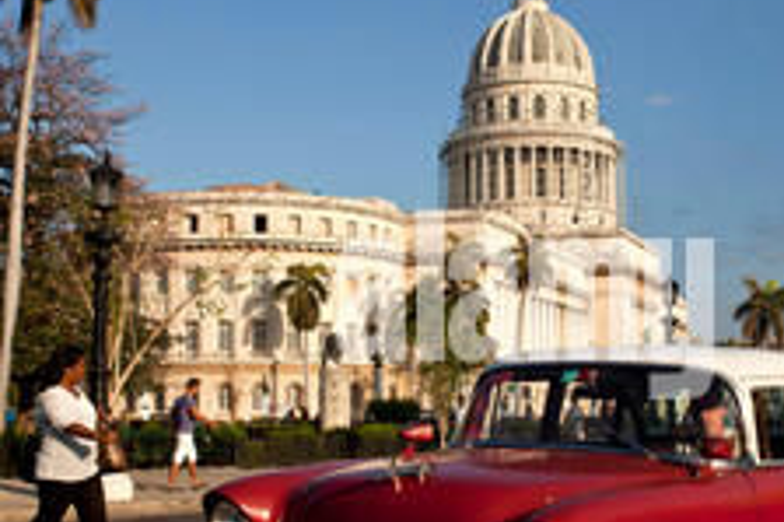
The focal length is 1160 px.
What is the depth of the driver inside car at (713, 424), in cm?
544.1
